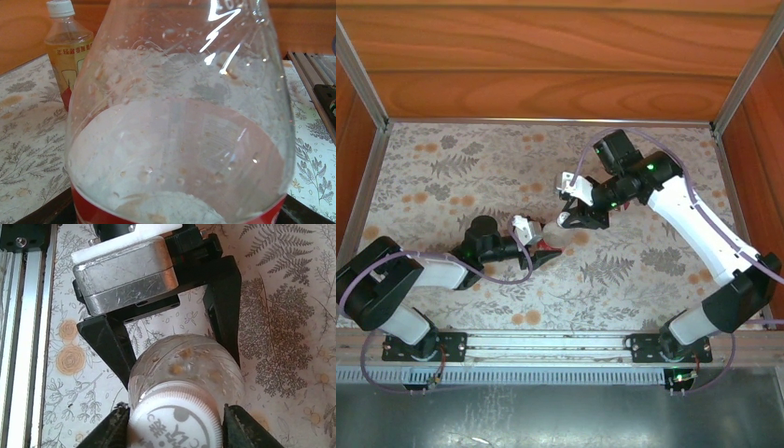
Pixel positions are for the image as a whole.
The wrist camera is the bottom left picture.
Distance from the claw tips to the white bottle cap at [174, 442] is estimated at 0.010m.
